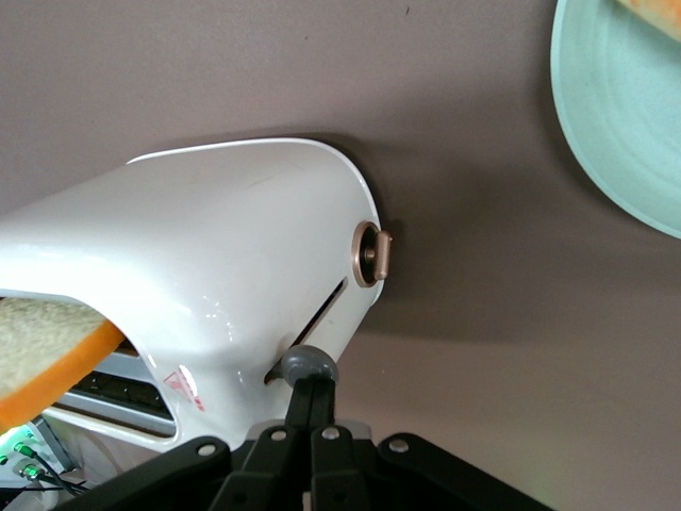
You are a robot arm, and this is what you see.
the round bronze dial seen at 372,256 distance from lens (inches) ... 9.7
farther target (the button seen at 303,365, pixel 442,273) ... pixel 442,273
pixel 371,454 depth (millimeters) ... 102
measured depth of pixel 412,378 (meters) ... 0.343
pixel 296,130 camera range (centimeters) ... 27.0
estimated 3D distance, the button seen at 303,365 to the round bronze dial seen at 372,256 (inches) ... 4.1
